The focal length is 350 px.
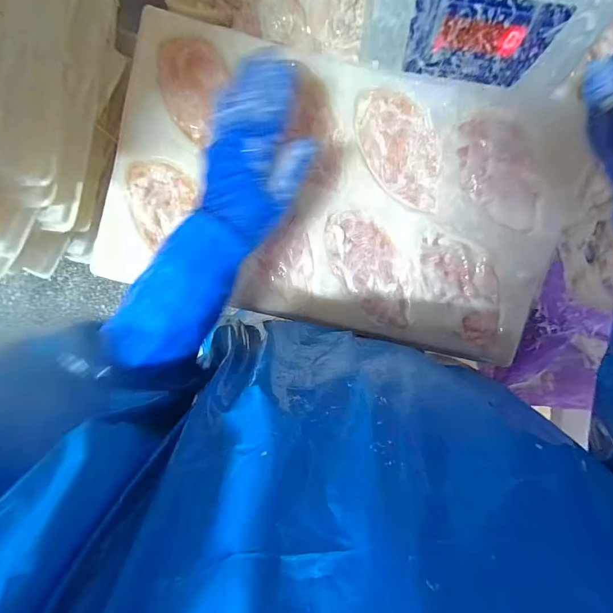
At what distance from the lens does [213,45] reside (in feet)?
1.25

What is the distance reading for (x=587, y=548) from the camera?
6.19 inches

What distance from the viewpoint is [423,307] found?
0.40 m

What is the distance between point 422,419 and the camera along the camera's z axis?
0.702 ft

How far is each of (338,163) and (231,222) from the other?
0.17 metres

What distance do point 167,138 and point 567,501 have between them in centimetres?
45.1

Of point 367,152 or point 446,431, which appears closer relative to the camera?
point 446,431

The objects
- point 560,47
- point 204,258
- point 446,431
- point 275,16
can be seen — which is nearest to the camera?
point 446,431

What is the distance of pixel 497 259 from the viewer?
1.297 ft

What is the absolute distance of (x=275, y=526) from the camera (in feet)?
0.51

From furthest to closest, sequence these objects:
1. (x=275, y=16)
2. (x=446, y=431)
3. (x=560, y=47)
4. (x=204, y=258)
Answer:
(x=275, y=16) > (x=560, y=47) > (x=204, y=258) > (x=446, y=431)

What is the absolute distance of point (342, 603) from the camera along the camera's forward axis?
13.2cm

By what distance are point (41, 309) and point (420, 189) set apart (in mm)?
1408

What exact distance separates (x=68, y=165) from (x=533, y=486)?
1.565ft

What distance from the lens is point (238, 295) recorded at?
15.34 inches

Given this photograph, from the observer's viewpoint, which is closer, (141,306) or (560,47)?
(141,306)

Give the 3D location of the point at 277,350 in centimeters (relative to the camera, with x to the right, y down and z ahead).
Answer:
(-2.5, 3.9, 30.6)

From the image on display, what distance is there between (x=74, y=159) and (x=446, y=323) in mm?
449

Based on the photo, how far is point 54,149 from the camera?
34.8 cm

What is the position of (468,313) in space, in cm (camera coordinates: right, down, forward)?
(19.0, 0.9, 40.6)

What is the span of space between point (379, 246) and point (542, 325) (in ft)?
0.73

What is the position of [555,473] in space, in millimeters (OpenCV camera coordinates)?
(137, 92, 189)

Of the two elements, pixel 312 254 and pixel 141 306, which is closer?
pixel 141 306
